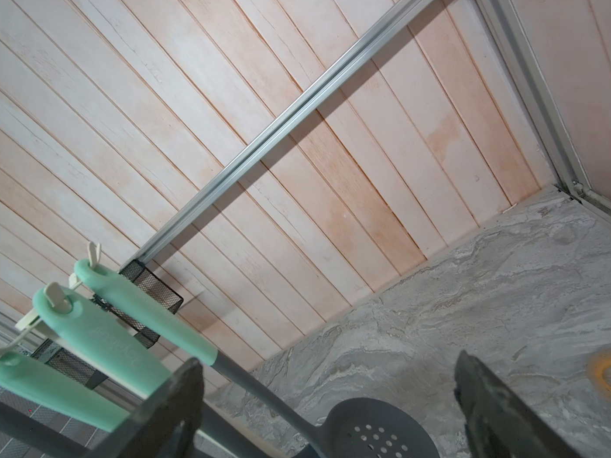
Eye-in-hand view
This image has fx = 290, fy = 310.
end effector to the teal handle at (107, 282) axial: 8.5 centimetres
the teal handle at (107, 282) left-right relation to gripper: Left
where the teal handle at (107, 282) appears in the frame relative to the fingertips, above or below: Above
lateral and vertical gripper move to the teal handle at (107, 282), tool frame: 14.7 centimetres to the left; 3.7 centimetres down
